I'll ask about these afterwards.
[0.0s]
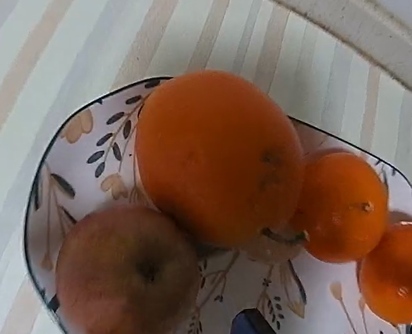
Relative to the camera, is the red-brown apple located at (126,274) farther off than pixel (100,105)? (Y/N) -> N
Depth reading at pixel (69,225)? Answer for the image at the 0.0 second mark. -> 19cm
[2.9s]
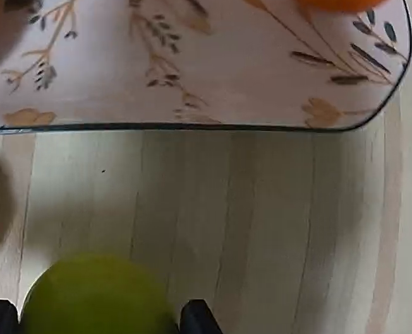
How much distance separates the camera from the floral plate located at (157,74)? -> 15cm
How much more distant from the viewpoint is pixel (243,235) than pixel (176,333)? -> 5cm
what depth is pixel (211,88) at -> 15cm
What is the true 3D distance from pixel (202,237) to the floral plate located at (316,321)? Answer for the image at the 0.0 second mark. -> 12cm
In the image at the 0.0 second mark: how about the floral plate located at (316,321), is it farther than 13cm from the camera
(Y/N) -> Y
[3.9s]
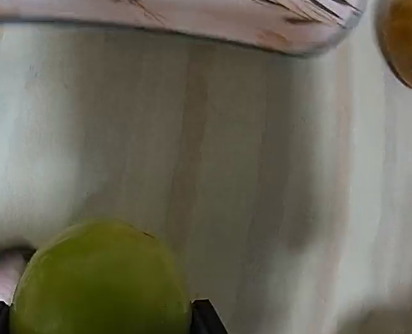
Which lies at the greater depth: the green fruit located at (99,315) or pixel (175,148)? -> pixel (175,148)
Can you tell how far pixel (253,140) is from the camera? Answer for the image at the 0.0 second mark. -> 15cm
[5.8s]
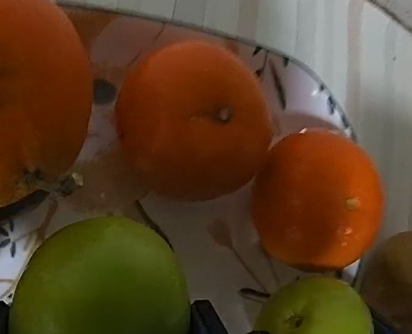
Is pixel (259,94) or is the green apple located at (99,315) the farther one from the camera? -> pixel (259,94)
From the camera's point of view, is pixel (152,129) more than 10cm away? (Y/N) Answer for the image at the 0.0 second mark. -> Y
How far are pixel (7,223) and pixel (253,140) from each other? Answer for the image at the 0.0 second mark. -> 14cm
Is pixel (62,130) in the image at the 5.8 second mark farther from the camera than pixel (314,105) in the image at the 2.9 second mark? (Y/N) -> N
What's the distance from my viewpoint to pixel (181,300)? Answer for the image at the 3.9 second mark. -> 10cm
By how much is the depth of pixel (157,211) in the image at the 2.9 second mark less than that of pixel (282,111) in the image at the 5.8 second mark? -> 4cm
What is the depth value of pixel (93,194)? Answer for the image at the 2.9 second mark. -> 15cm
